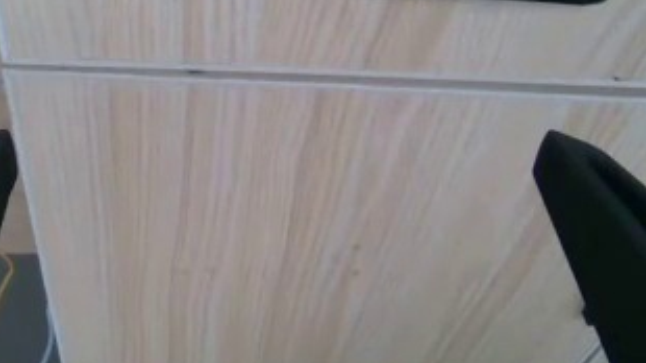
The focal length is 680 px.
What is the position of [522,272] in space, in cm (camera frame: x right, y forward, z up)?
(13.0, 48.8, -6.1)

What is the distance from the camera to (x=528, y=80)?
37.0cm

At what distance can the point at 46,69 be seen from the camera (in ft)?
1.090

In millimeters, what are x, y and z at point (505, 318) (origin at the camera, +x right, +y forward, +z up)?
(129, 527, -99)

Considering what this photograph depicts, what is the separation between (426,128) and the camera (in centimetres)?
38.6

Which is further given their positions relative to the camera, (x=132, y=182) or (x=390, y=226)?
(x=390, y=226)

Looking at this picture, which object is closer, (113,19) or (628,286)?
(628,286)

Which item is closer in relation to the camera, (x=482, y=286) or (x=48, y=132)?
(x=48, y=132)

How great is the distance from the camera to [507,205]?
17.20 inches

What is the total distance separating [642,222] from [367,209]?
312mm

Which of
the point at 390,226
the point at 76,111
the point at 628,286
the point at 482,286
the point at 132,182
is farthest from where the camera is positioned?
the point at 482,286

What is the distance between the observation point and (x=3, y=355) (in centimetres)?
103.7

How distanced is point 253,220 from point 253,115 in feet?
0.271

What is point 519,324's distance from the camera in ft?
1.749

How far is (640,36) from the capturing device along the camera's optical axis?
1.185ft

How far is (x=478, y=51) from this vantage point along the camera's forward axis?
35.4 centimetres

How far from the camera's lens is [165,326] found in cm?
50.6

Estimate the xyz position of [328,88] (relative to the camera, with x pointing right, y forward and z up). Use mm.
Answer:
(2, 359, 45)

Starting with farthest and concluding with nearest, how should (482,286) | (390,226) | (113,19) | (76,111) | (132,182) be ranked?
(482,286) → (390,226) → (132,182) → (76,111) → (113,19)

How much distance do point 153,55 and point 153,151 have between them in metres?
0.064

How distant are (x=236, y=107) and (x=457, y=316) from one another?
24.9 cm

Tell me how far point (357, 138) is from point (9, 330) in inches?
34.86

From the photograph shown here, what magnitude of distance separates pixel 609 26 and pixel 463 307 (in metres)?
0.230
